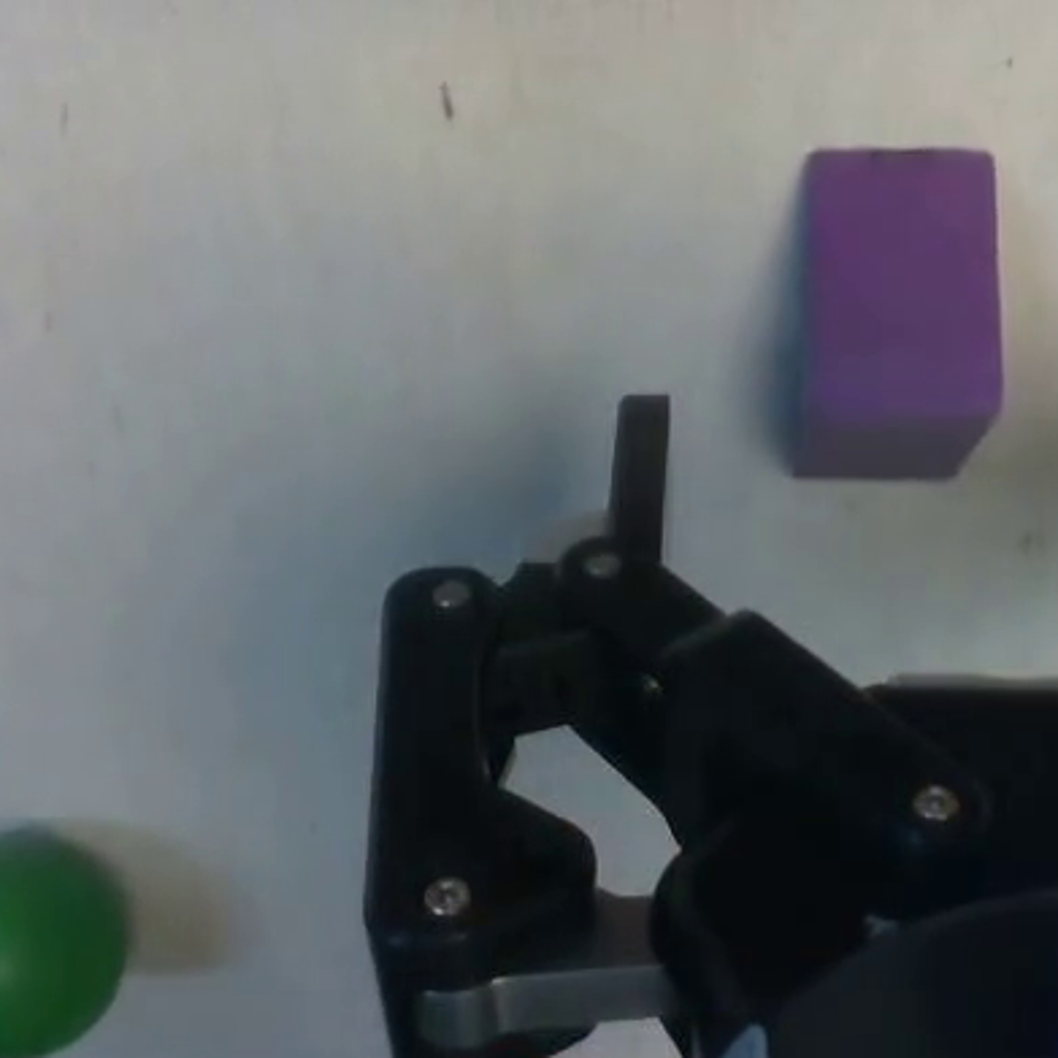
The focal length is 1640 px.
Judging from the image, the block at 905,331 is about 5 cm long.
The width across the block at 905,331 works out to 3 cm.
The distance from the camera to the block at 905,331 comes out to 24 cm.
